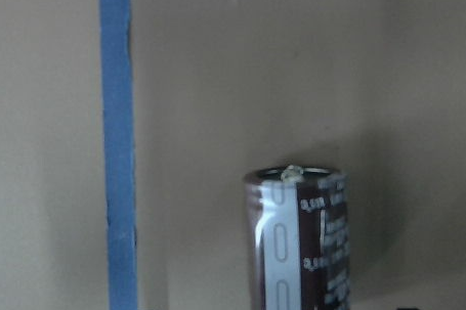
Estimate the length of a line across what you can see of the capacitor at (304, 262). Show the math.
Physical size: about 2.9 cm
Endpoints: (251, 265), (350, 260)
Size in the image = sqrt((350 - 251)^2 + (265 - 260)^2) = 99 px
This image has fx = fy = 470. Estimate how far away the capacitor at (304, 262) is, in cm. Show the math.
Depth = focal length * physical size / size in the image = 470 * 2.9 / 99 = 13.8 cm
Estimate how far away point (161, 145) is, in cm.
15.6
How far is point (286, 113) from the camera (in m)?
0.15
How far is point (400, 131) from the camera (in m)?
0.15
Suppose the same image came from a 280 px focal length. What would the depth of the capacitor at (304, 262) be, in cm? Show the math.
Depth = focal length * physical size / size in the image = 280 * 2.9 / 99 = 8.2 cm
